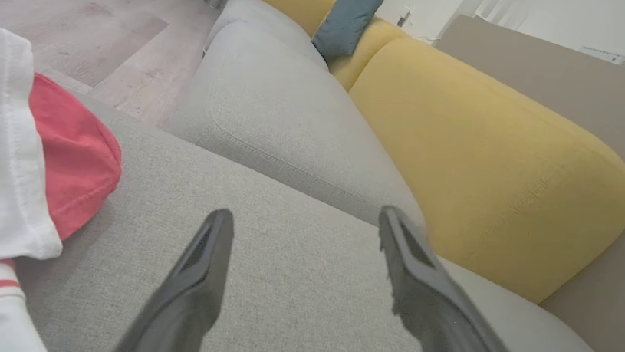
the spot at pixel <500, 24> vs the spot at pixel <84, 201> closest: the spot at pixel <84, 201>
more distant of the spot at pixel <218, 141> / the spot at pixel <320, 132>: the spot at pixel <320, 132>
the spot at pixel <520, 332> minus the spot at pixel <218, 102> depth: -0.18 m
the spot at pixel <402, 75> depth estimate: 1.37 m
